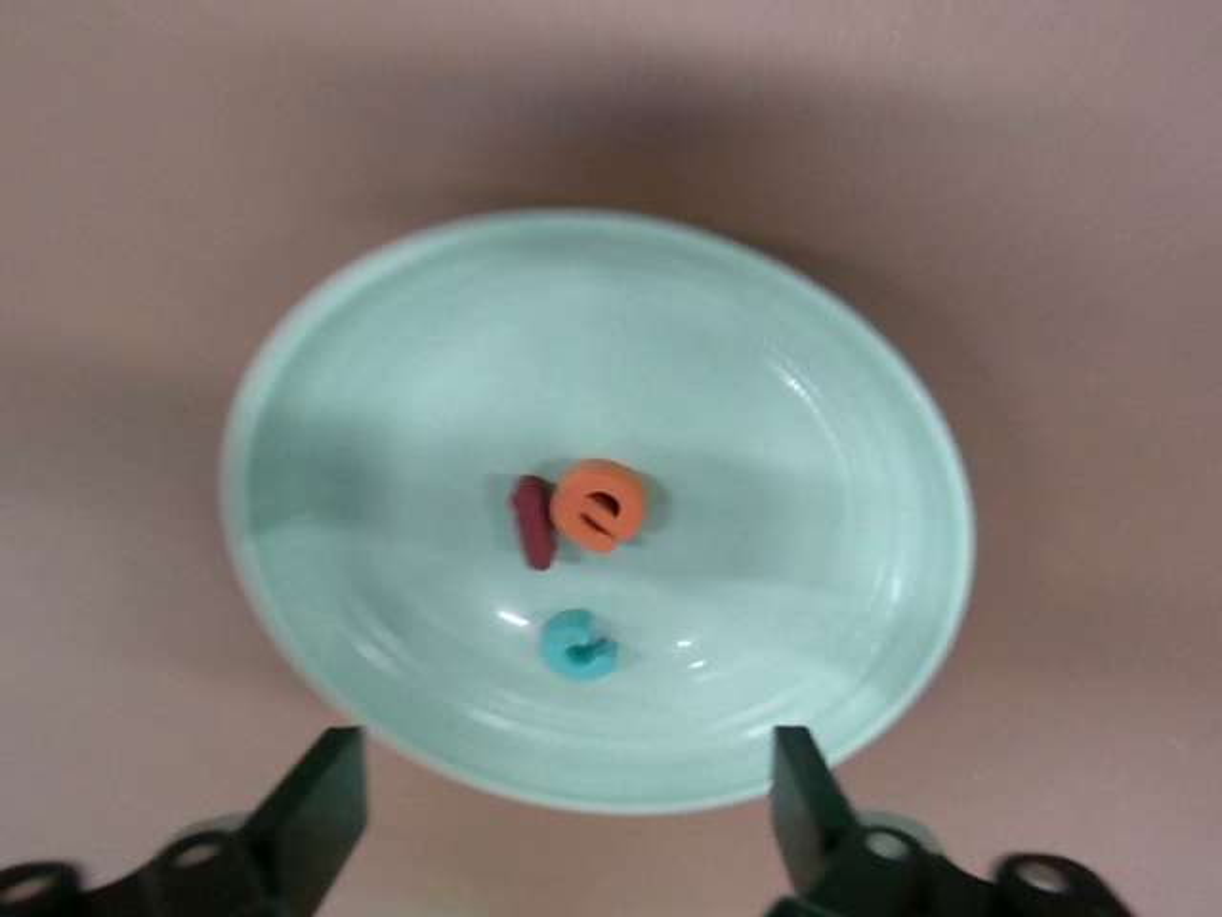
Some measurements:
the green plate @ (344, 383) span across ... 19 centimetres
the green plate @ (344, 383) depth (from camera) ... 19 centimetres
